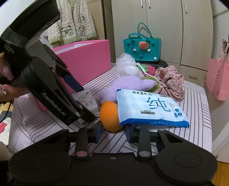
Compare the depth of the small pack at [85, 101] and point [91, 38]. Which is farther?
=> point [91, 38]
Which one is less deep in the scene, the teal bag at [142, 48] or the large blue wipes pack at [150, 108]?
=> large blue wipes pack
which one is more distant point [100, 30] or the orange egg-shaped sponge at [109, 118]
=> point [100, 30]
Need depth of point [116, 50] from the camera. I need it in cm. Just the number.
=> 106.4
